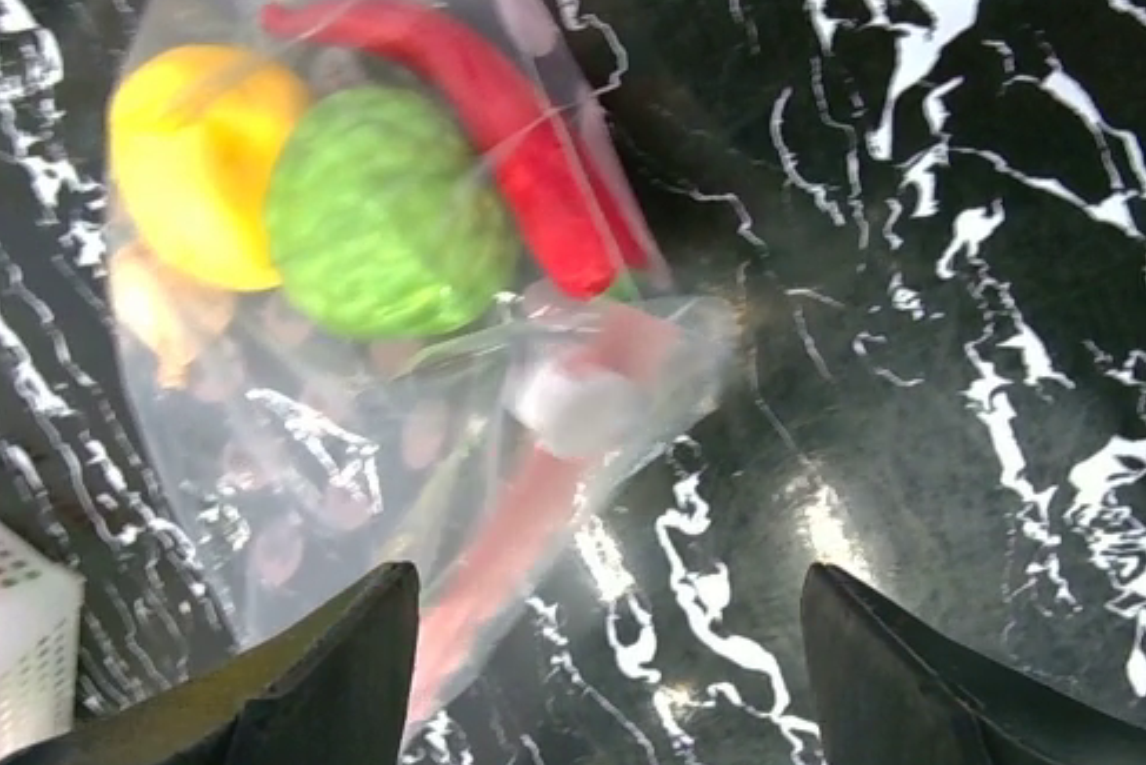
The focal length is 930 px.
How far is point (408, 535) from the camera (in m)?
0.377
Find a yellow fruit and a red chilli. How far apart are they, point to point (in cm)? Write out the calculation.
Yellow fruit: pixel (203, 116), depth ≈ 27.2 cm
Red chilli: pixel (575, 227), depth ≈ 25.9 cm
Gap in the image plane ≈ 11.7 cm
Depth gap = 27.2 − 25.9 = 1.3 cm
Straight-line distance = √(gap in the image plane² + depth gap²) = √(11.7² + 1.3²) = 11.8 cm
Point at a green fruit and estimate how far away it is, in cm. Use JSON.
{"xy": [387, 220], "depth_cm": 25.2}
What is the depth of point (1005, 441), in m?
0.269
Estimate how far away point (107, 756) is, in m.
0.075
